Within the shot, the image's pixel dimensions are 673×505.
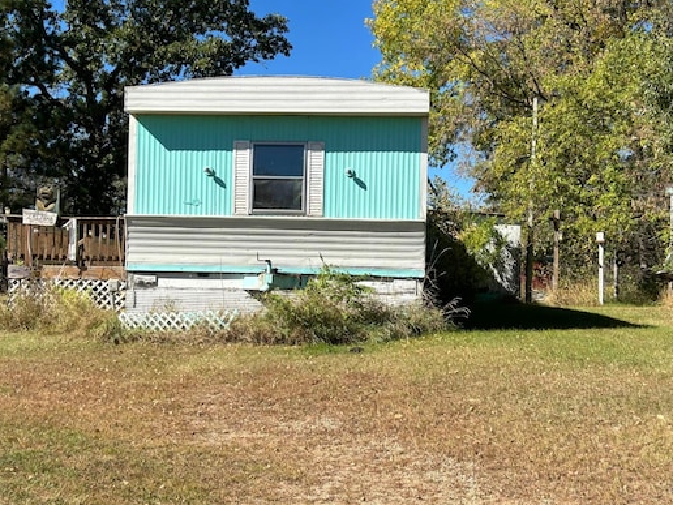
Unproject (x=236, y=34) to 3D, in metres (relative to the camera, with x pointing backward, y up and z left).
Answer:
(-25.38, 7.78, 3.57)

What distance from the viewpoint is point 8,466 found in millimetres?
4233

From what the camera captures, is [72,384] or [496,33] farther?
[496,33]

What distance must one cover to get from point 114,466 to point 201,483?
2.11 ft

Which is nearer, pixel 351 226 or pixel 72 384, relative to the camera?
pixel 72 384

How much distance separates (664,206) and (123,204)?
1797 cm

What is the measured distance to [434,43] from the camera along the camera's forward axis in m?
21.6

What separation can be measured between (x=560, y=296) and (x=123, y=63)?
1581cm

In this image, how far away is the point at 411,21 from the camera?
25589 mm

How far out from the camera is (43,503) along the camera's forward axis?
367 cm

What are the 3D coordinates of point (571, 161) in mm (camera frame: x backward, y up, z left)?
(-17768, 2242, -5776)

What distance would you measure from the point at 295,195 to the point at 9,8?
16.5 m

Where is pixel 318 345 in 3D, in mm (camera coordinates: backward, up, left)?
(-9441, -1230, 236)

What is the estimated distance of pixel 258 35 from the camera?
25754 millimetres

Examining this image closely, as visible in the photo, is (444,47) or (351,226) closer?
(351,226)

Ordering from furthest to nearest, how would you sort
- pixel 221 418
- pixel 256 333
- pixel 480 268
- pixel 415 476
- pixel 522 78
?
pixel 522 78
pixel 480 268
pixel 256 333
pixel 221 418
pixel 415 476

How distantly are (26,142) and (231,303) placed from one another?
14119 mm

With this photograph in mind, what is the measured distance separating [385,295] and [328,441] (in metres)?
5.66

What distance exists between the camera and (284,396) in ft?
21.6

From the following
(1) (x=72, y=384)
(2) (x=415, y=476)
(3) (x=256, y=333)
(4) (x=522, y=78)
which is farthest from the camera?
(4) (x=522, y=78)

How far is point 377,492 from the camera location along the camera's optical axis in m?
4.10

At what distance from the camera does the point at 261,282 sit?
34.5 feet

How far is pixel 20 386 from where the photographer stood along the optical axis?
6746mm
